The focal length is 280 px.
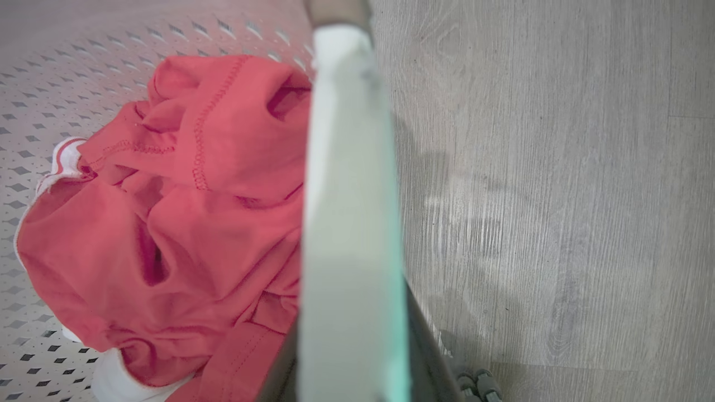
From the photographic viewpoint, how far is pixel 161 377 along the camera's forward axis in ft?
0.48

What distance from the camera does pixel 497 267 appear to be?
0.32 metres

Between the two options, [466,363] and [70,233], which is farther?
[466,363]

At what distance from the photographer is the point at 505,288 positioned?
31.7 centimetres

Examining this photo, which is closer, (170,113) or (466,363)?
(170,113)

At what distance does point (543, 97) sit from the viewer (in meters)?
0.32

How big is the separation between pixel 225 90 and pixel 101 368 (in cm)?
17.6

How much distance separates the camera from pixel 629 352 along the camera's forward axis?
295 millimetres

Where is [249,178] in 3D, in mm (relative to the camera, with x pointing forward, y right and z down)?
(119, -45, -9)

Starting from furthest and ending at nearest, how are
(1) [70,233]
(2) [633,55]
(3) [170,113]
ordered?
1. (2) [633,55]
2. (1) [70,233]
3. (3) [170,113]

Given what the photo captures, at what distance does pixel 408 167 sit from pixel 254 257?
0.24 m

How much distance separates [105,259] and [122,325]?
40 mm

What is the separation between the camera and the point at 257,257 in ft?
0.44

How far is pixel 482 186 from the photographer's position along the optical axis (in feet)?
1.07

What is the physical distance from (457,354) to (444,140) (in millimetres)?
255

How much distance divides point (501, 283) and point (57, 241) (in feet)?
1.27

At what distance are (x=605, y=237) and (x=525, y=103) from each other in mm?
178

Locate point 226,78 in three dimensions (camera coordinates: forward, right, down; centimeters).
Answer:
(11.1, -5.2, -4.9)

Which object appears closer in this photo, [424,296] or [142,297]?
[142,297]

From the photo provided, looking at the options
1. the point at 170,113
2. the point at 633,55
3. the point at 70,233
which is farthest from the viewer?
the point at 633,55

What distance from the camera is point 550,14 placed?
0.31m

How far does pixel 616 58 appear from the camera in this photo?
30.2cm

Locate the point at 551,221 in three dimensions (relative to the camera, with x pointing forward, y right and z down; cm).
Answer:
(31.3, 22.7, 2.6)
